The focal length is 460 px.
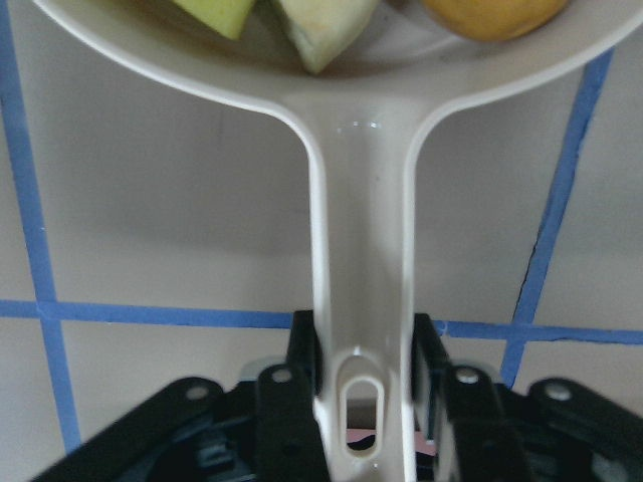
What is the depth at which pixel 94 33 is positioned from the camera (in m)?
0.12

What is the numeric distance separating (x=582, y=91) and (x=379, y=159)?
0.383 feet

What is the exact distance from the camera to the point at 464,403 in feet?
0.32

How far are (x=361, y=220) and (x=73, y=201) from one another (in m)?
0.14

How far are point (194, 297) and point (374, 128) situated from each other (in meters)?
0.13

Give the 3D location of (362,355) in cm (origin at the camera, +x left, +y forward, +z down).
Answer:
(-1.1, 14.7, 3.7)

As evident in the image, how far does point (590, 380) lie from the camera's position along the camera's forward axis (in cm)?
24.5

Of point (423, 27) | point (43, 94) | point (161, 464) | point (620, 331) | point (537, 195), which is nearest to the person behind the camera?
point (161, 464)

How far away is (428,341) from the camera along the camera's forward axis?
0.437ft

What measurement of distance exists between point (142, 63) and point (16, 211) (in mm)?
125

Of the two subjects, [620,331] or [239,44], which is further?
[620,331]

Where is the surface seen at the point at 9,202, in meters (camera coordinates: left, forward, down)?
(0.141, 0.206, -0.017)

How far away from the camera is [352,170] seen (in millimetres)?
141

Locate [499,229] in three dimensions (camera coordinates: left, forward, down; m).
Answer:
(-0.081, 0.217, -0.005)

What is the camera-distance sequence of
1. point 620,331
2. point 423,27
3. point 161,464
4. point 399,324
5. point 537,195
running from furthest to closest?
1. point 620,331
2. point 537,195
3. point 423,27
4. point 399,324
5. point 161,464

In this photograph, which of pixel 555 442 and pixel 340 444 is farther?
pixel 340 444

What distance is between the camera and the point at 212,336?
0.23m

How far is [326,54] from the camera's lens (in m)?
0.15

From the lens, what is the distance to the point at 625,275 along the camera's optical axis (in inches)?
8.94

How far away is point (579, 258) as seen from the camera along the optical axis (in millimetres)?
223

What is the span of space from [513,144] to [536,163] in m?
0.01

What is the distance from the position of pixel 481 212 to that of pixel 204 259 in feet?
0.43

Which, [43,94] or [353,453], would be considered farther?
[43,94]
